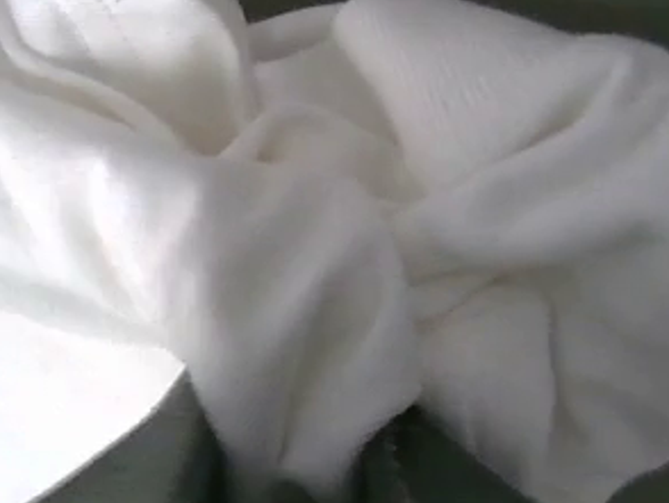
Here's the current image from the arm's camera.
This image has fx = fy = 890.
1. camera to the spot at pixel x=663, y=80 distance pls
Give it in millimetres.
101mm
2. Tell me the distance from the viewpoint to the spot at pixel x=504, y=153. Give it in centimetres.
11.1cm
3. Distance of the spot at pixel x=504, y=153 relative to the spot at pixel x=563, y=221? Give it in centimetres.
1.2cm
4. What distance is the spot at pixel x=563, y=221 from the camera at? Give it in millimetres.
105mm
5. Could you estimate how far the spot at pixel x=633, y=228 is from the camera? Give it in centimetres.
10.5cm
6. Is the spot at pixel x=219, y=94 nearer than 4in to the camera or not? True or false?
False
